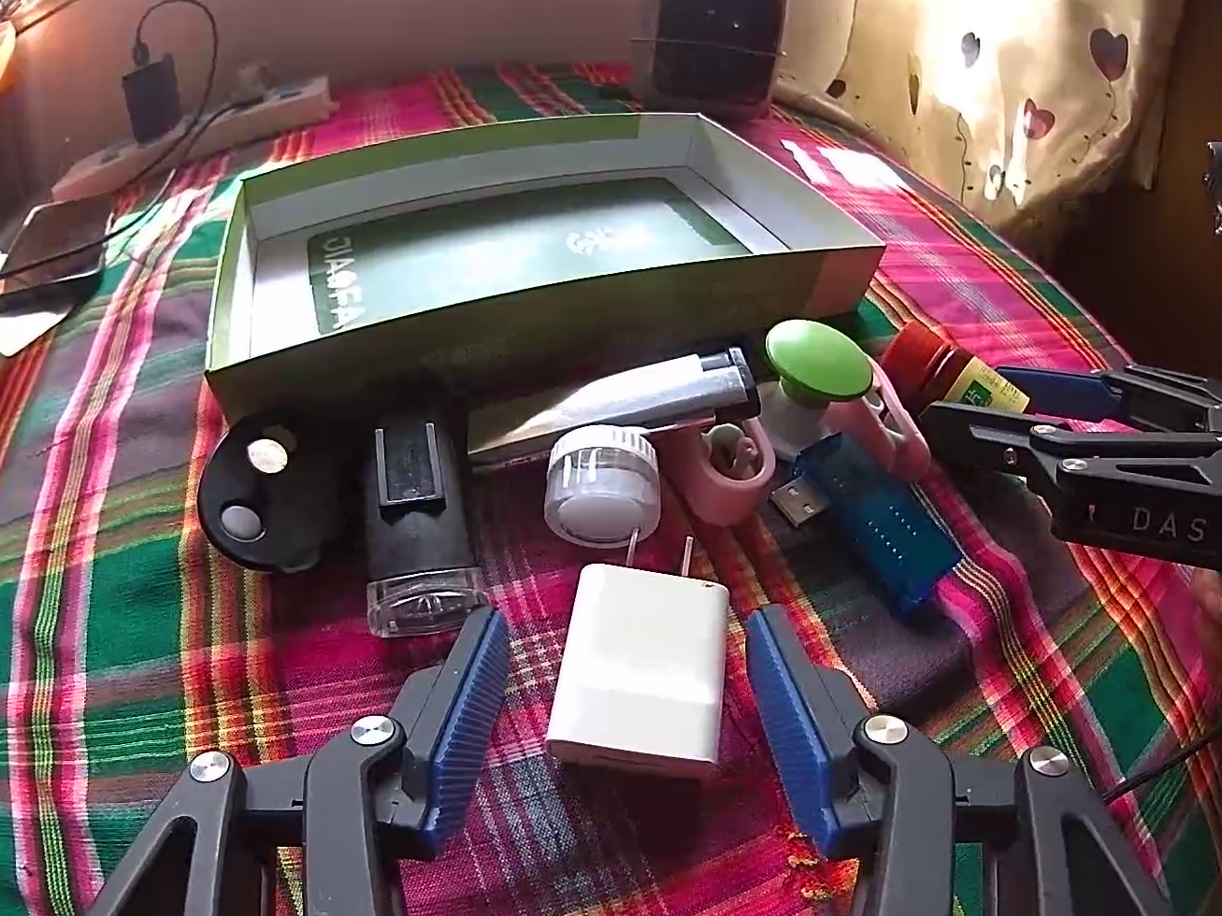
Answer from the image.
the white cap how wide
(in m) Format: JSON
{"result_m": 0.026}
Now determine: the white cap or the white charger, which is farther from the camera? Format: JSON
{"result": "white cap"}
